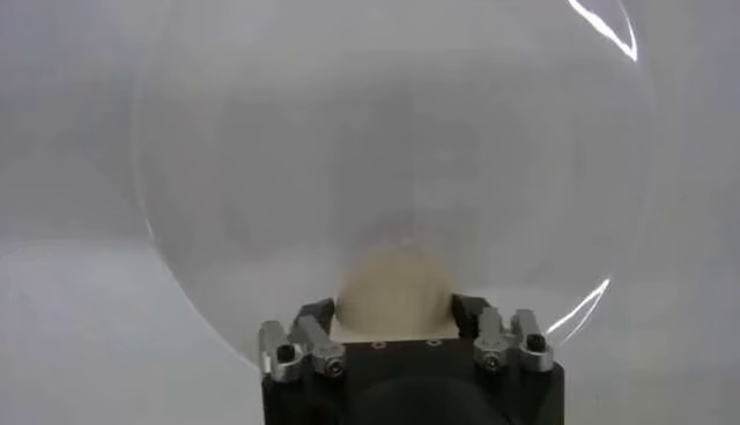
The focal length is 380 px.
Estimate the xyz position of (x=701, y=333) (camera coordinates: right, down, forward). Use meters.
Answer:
(0.260, 0.090, 0.299)

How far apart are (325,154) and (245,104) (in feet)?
0.183

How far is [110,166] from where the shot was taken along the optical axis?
0.226 m

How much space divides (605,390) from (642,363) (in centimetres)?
3.7

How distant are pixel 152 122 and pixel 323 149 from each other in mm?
102

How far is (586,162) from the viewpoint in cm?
26.1

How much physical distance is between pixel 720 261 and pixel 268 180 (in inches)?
13.70

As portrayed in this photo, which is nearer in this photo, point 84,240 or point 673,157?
point 84,240

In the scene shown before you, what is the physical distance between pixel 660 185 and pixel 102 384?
0.405m

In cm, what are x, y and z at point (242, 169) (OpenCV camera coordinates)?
(-8.0, -3.1, 23.2)

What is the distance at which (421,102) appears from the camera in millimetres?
248

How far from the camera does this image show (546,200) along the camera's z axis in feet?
0.861

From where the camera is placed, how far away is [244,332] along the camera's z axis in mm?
241

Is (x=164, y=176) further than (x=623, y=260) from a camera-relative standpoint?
No

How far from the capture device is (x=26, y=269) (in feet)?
0.730

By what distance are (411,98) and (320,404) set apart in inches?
7.39

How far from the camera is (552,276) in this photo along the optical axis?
0.869 ft

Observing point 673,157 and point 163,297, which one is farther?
point 673,157

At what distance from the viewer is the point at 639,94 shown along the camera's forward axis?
0.263m

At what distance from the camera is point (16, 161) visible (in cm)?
21.8

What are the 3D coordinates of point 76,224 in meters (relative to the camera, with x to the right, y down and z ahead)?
(-0.176, 0.003, 0.224)
